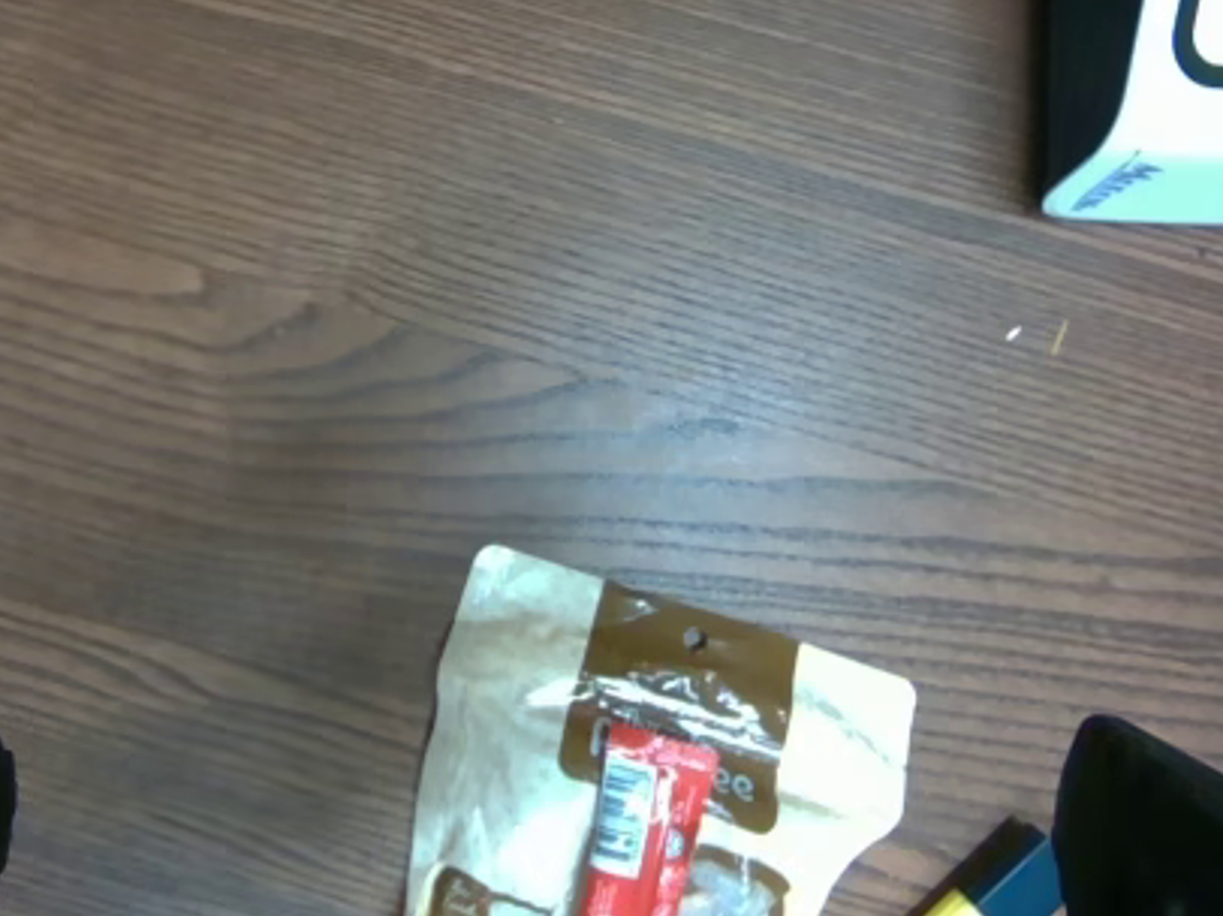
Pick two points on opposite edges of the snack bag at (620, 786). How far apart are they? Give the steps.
True size ≈ 15.3 cm
Opposite edges: (425, 754), (888, 832)
Apparent size = √((888 − 425)² + (832 − 754)²) = 470 px
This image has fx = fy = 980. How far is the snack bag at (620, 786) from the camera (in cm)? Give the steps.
Distance = focal length × true size / apparent size = 980 × 15.3 / 470 = 31.9 cm
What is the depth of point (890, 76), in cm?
34.0
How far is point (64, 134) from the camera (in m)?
0.33
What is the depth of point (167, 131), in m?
0.33
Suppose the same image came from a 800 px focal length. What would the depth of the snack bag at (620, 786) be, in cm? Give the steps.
Distance = focal length × true size / apparent size = 800 × 15.3 / 470 = 26.0 cm
